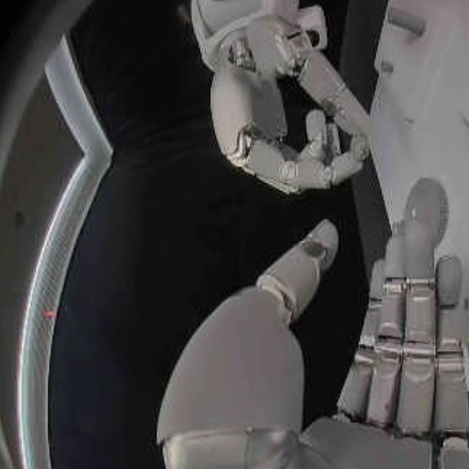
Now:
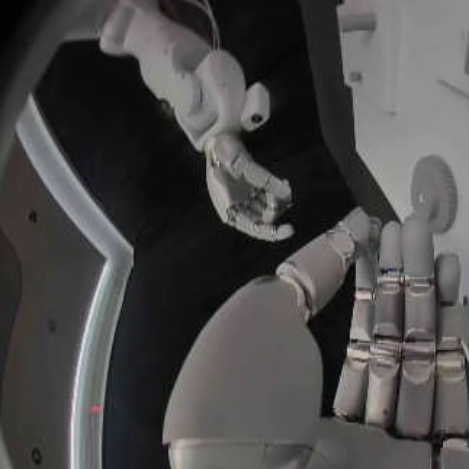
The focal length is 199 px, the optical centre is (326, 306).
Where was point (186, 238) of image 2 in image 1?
[171, 153]
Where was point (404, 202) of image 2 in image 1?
[399, 207]
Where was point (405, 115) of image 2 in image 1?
[423, 131]
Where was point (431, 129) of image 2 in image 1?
[442, 158]
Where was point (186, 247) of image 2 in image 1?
[169, 162]
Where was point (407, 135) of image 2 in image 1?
[418, 149]
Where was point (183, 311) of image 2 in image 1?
[154, 228]
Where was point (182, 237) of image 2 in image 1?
[167, 150]
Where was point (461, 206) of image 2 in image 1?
[446, 238]
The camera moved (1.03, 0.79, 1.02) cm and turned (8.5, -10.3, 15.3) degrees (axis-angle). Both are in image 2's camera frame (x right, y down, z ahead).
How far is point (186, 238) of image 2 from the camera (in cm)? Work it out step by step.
In image 1: (171, 153)
Lens distortion: too large to triangulate
Depth ≈ 115.5 cm
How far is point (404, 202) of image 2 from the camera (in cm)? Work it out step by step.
In image 1: (399, 207)
Lens distortion: too large to triangulate
Depth ≈ 22.2 cm
